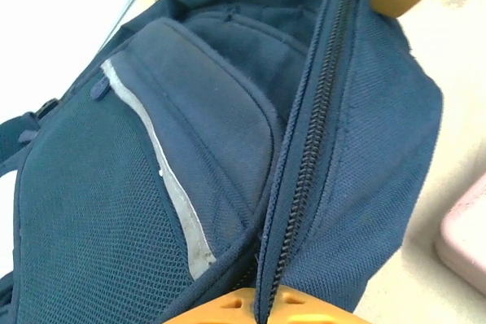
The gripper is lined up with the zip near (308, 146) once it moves one centimetre right and four centimetres up.
